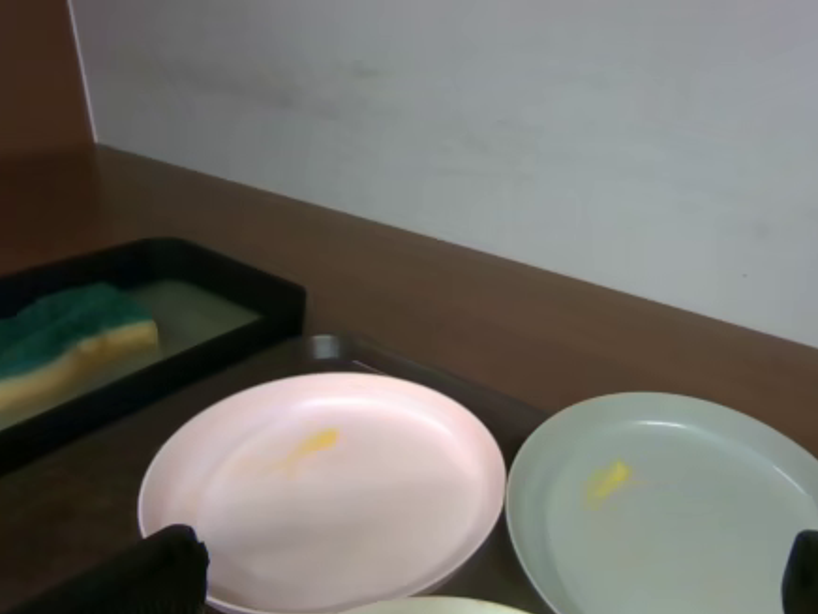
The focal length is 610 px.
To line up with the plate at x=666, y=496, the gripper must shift right.
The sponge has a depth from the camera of 37.2 centimeters.
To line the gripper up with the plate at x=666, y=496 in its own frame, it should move 10.0 centimeters to the right and 16.0 centimeters down.
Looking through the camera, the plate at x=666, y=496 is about 35.2 centimeters away.
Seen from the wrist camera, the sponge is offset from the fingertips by 29.8 centimeters to the left.
